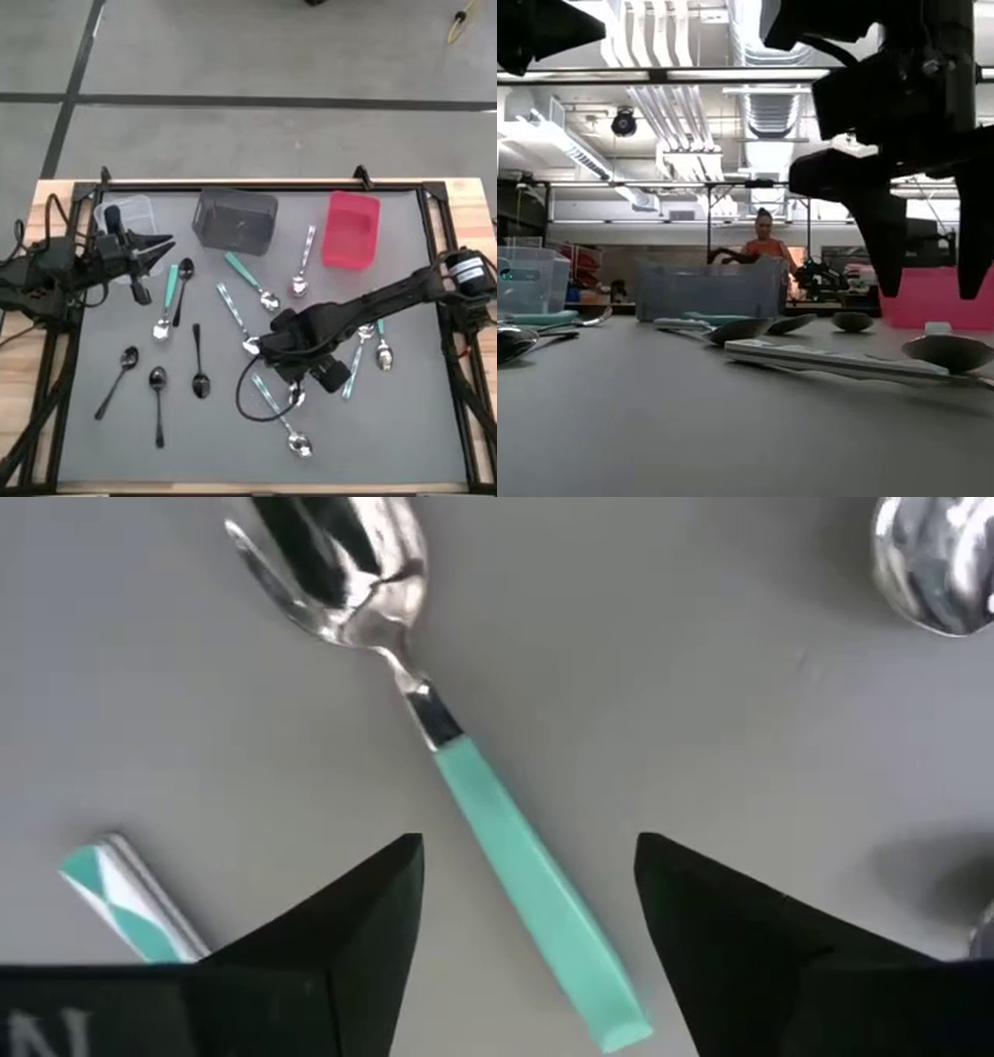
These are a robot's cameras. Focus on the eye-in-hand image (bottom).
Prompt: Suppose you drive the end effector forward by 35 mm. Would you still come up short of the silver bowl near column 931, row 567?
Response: No

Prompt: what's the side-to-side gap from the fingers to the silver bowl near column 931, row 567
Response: From here, 0.080 m right.

